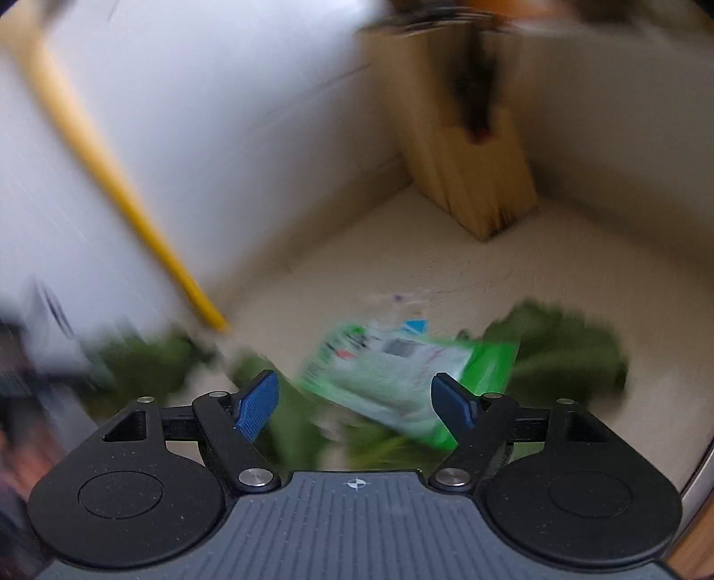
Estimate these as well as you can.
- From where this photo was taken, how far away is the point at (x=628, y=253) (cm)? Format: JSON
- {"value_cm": 21.6}
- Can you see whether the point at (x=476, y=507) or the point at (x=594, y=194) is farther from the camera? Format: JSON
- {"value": "point at (x=594, y=194)"}
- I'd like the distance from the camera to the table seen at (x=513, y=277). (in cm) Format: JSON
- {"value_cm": 26.2}
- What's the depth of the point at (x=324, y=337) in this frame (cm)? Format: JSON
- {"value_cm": 31.9}
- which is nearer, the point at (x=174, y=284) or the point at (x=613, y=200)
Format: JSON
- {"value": "point at (x=613, y=200)"}
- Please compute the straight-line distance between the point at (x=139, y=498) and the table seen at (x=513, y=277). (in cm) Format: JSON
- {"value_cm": 28.4}
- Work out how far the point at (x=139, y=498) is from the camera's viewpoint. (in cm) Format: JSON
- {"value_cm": 4.4}
